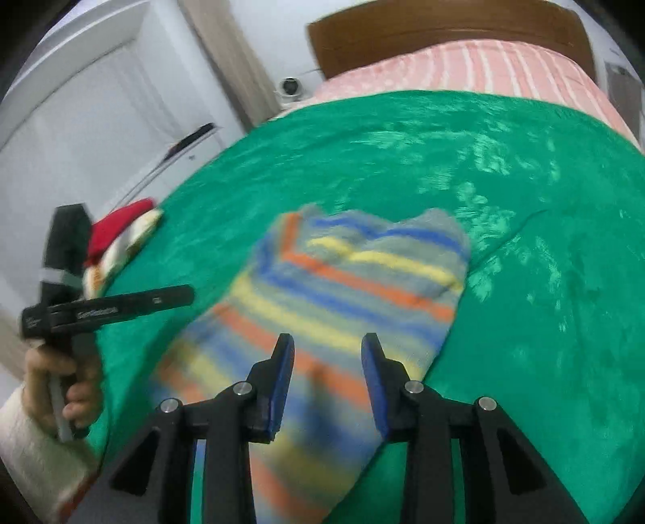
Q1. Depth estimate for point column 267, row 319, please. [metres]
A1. 0.203

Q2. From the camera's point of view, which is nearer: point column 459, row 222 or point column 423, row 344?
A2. point column 423, row 344

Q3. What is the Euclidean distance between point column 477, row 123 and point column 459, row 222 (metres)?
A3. 0.314

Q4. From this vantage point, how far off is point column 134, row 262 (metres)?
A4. 0.466

